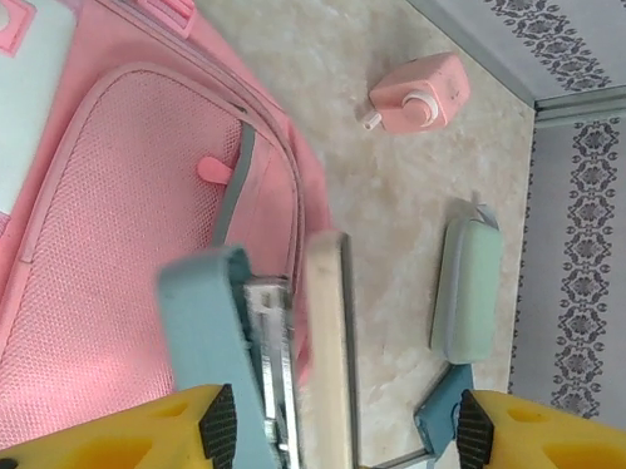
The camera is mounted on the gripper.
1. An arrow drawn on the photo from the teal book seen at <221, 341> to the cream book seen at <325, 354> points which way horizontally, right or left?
right
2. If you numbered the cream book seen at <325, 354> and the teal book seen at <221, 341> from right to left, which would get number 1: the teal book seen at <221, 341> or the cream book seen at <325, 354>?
the cream book
